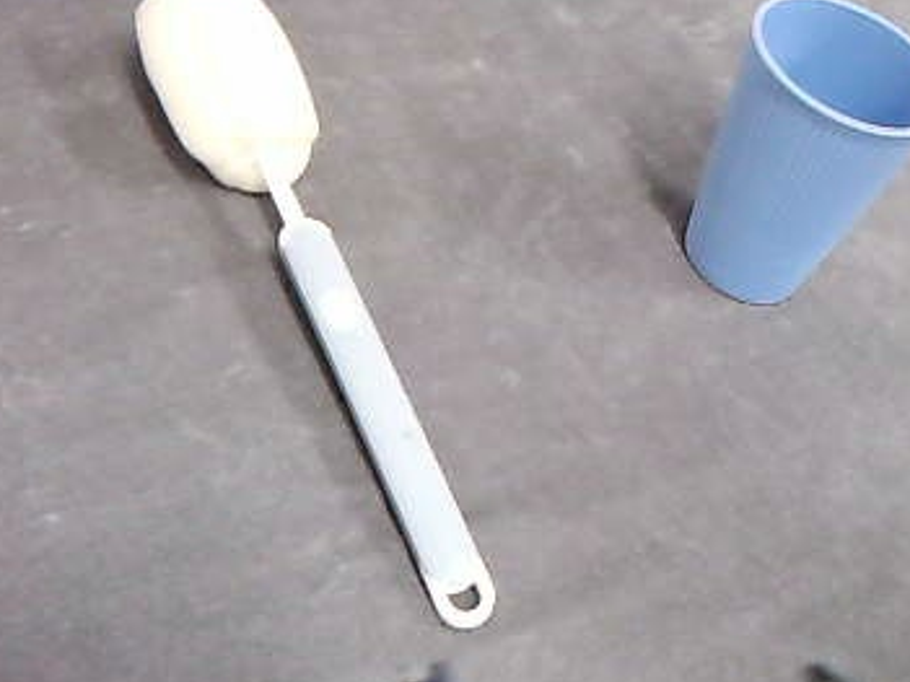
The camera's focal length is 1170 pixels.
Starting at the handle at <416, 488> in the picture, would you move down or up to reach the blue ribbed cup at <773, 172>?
Up

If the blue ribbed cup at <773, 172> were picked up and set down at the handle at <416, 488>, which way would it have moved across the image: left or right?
Left

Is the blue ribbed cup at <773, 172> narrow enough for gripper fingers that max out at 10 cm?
Yes

